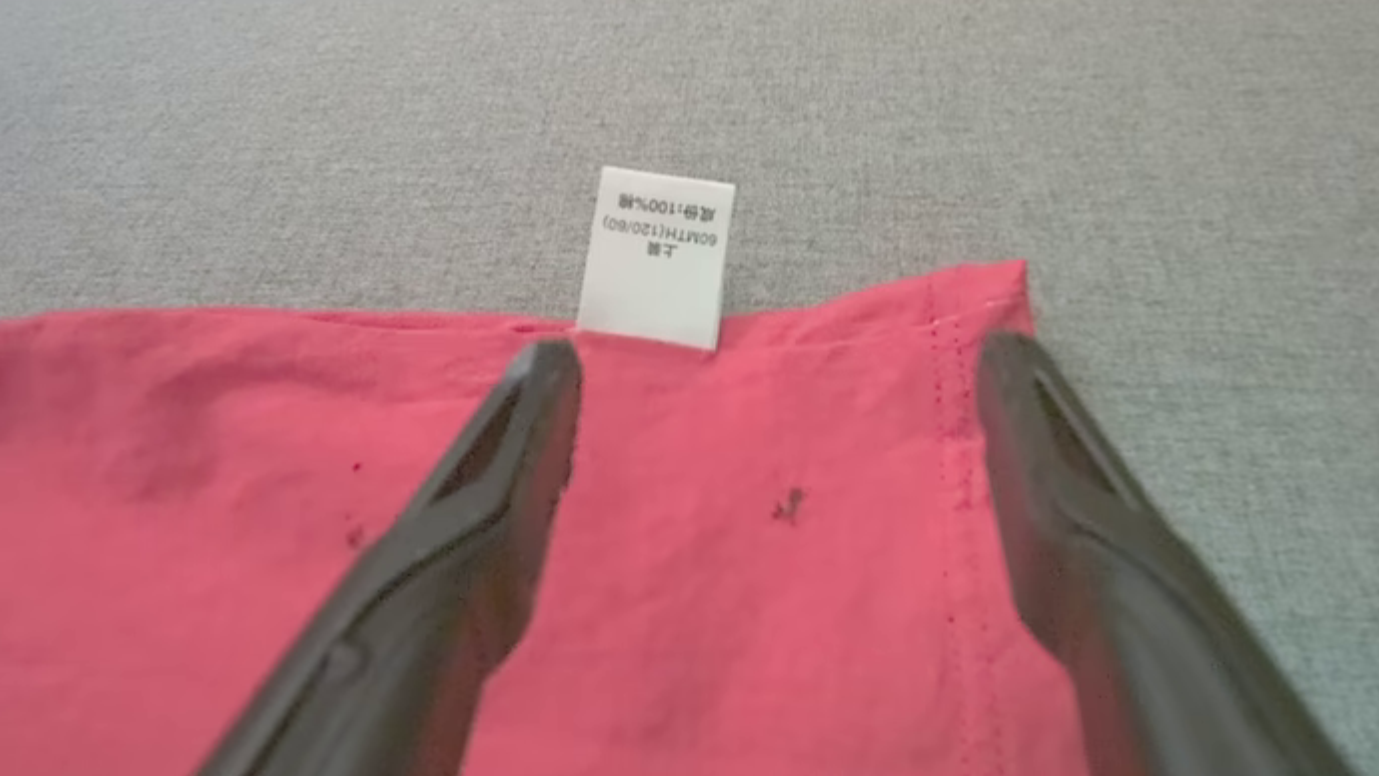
Guess how far the white label seen at (658, 259) is from the lens. Answer in centimetres.
Answer: 19.7 cm
